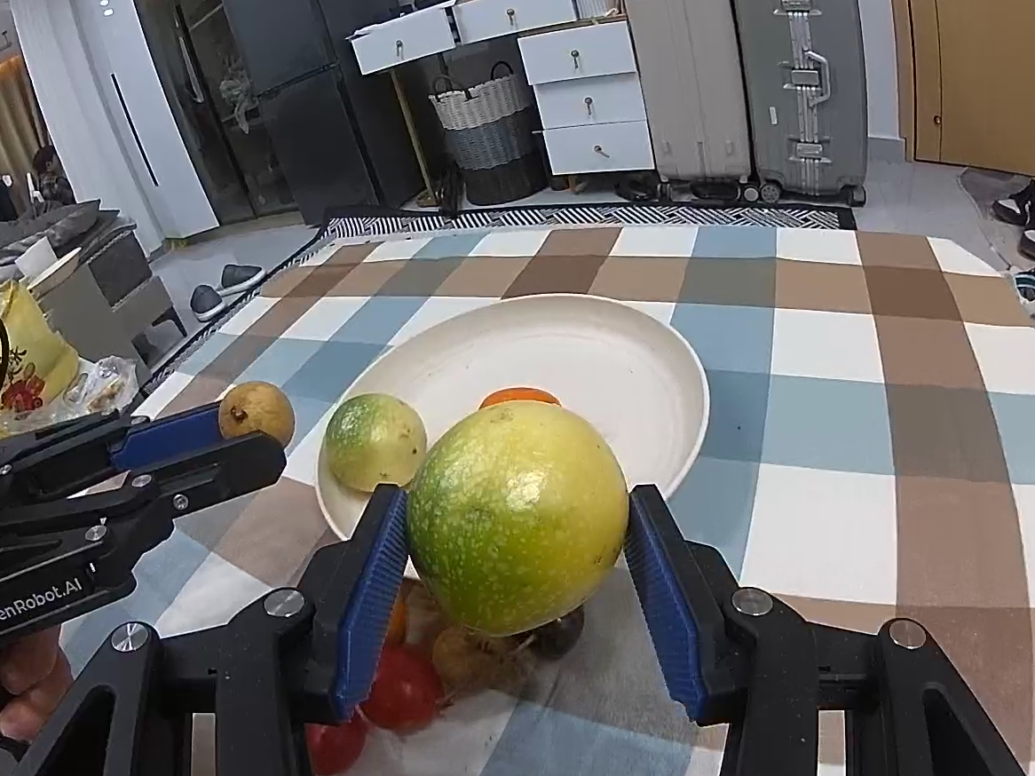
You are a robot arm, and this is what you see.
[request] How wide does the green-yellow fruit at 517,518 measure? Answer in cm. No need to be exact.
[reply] about 5 cm
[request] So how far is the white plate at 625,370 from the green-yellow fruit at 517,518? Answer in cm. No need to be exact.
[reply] about 23 cm
